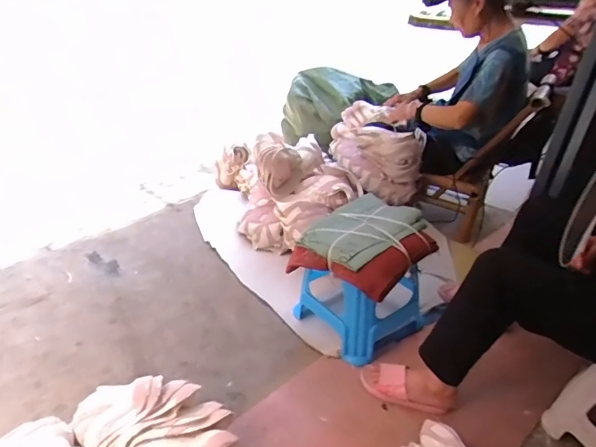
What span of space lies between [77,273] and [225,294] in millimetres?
565

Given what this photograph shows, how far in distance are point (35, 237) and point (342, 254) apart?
188.9cm

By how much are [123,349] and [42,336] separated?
273 millimetres

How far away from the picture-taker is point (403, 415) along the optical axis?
113.7 cm

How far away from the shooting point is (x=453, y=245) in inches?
68.26

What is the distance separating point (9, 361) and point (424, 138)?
1.53 meters

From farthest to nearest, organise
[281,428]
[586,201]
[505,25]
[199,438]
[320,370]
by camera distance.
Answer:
1. [505,25]
2. [320,370]
3. [281,428]
4. [199,438]
5. [586,201]

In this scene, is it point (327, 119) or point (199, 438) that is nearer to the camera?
point (199, 438)

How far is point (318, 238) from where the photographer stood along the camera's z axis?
1240mm

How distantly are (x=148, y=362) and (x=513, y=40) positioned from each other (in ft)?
4.78

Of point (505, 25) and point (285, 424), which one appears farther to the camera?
point (505, 25)

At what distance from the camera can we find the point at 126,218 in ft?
6.73

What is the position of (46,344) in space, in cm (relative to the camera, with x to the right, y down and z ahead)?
(-74.6, 35.8, 133.1)

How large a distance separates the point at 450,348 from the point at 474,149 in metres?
0.86

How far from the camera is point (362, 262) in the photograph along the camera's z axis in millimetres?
1117

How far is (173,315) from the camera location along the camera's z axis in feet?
4.75

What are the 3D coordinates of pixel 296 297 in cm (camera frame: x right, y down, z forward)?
(-0.6, 24.0, 145.6)

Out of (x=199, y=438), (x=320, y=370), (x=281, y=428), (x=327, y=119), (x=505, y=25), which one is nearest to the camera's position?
(x=199, y=438)

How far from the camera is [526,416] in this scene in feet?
3.81

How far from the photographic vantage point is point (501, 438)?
1.10 meters

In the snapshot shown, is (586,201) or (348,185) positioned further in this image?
(348,185)

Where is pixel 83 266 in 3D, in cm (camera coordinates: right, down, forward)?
(-79.6, 16.1, 167.0)

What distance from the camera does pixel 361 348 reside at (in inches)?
49.59
